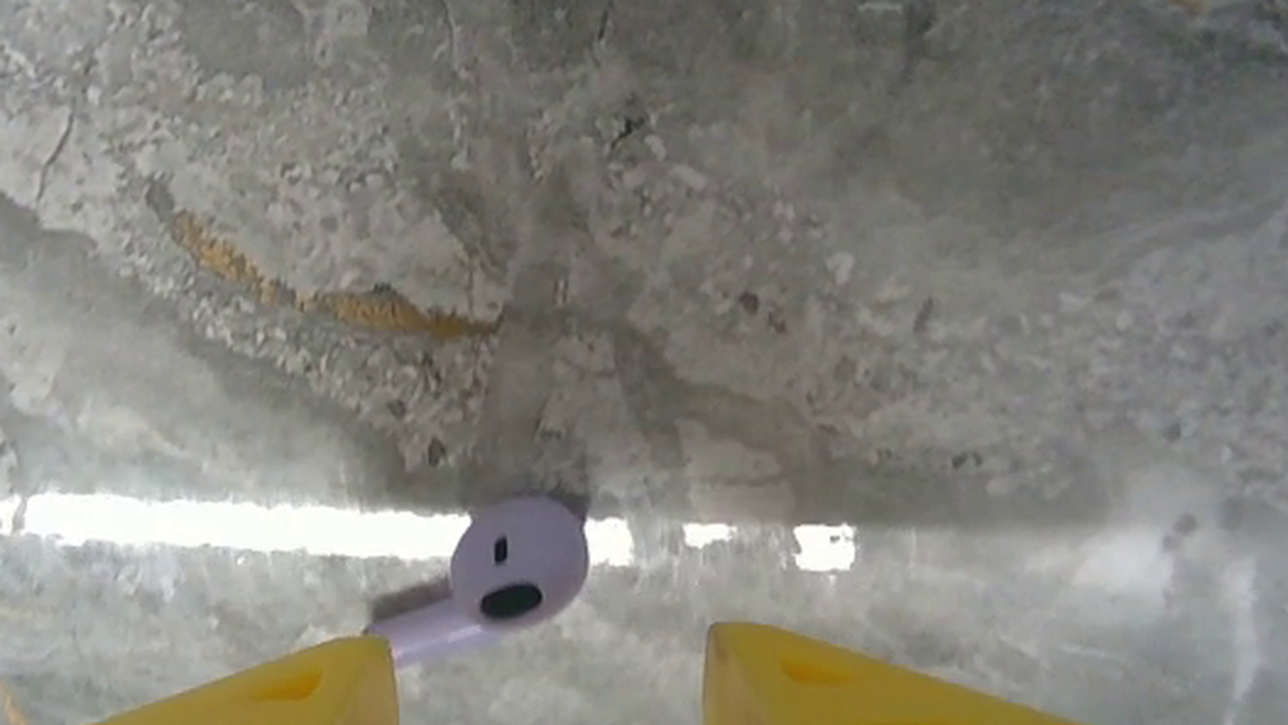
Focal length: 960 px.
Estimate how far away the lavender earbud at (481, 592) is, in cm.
10.5
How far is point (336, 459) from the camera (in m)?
0.111
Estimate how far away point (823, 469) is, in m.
0.108
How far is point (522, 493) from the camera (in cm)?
11.1
